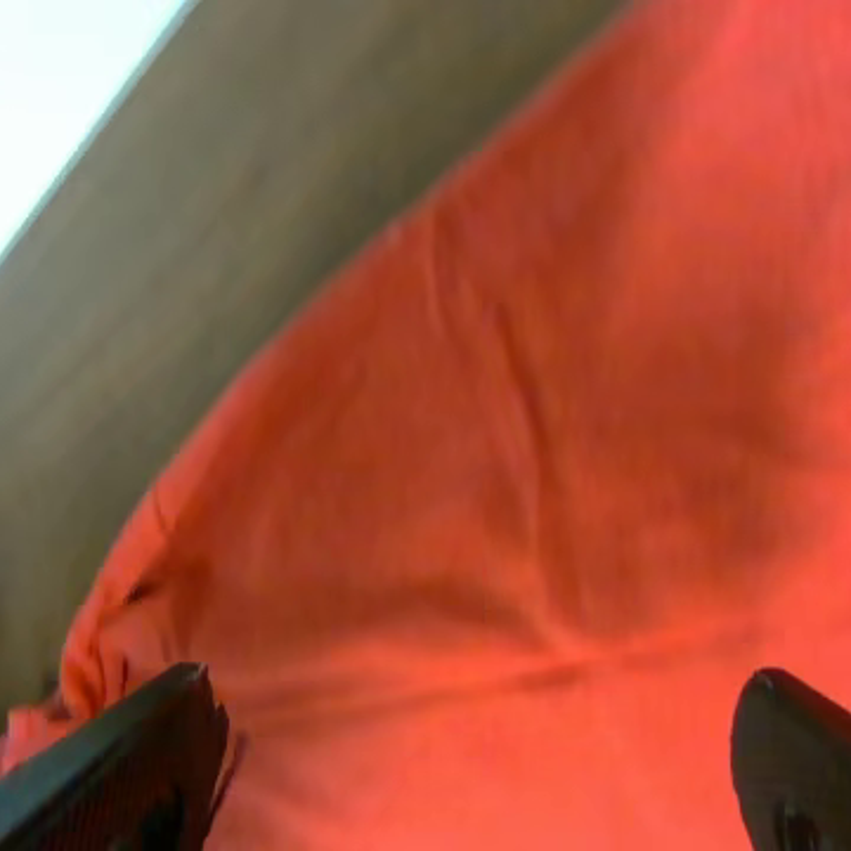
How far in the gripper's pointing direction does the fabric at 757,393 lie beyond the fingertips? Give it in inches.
3.6 in in the pointing direction.
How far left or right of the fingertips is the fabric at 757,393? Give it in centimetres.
From here, 6.4 cm to the right.
